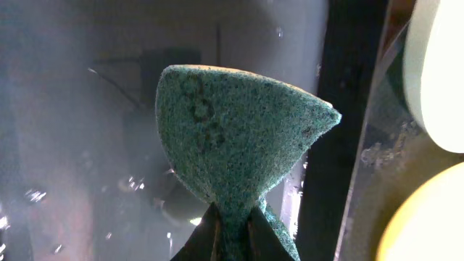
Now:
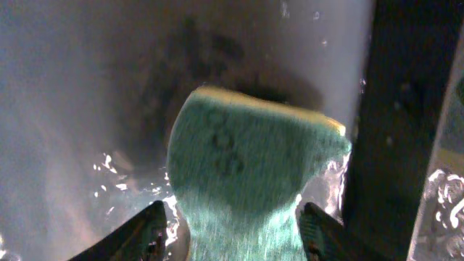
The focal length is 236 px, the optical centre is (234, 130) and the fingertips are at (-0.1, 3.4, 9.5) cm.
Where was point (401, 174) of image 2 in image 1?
[344, 136]
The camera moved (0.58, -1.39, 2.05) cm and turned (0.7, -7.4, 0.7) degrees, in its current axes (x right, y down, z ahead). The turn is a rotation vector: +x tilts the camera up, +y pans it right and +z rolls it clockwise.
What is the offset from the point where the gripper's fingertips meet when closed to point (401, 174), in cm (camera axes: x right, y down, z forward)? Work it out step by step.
Same point in image 1: (344, 136)
Lens distortion: small
Without the rotation = (344, 136) rotated by (-0.7, 7.4, -0.7) degrees = (384, 138)
Shift in y = 138 - 174 = -36 px
Pixels from centre = 138 - 130 = 8 px
Depth = (focal length * move down - pixels from centre * move ahead) / shift = (236 * (-1.39) - 8 * 2.05) / (-36) = (-328.04 - 16.4) / (-36) = -344.44 / (-36) = 9.6 cm
Right of the camera = (x - centre x) * depth / focal length = (401 - 234) * 9.6 / 236 = 6.8 cm
Down from the camera = (y - centre y) * depth / focal length = (174 - 130) * 9.6 / 236 = 1.8 cm
From the fingertips = (right, down, depth) - fingertips = (6.8, 1.8, 9.6) - (-0.1, 3.4, 9.5) = (6.9, -1.6, 0.1) cm
Would the fingertips close on that exact spot? no
